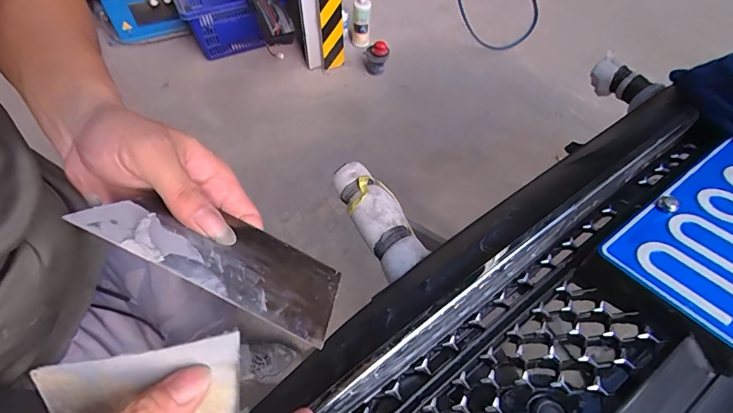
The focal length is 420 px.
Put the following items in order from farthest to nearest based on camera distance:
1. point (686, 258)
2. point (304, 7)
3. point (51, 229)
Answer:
point (304, 7)
point (686, 258)
point (51, 229)

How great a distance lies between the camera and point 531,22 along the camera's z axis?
1.469m

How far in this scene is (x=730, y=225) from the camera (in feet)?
1.412

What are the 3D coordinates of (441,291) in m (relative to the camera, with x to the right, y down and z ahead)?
(0.075, 0.085, 0.419)

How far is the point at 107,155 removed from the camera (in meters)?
0.238

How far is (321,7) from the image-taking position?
1.407 m

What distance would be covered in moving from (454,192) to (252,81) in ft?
2.892

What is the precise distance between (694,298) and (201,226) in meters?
0.425

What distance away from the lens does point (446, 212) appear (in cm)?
147.8

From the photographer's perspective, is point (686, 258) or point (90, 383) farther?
point (686, 258)

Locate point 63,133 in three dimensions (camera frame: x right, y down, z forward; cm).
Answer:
(-19.7, -4.7, 27.2)

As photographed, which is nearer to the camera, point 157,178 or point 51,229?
point 157,178

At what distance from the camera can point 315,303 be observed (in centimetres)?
25.5

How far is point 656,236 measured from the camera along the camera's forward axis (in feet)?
1.409

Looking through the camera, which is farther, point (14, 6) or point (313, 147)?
point (313, 147)

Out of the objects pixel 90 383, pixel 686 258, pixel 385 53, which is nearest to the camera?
pixel 90 383

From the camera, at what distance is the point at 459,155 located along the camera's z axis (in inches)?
58.83

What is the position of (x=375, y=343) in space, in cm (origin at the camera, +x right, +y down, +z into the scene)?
(0.9, 13.4, 41.0)

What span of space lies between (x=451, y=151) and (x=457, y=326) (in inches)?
44.02

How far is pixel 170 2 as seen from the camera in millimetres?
1599

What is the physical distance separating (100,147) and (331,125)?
4.102 feet

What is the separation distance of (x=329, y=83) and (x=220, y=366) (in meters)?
1.484

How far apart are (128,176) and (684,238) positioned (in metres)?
0.494
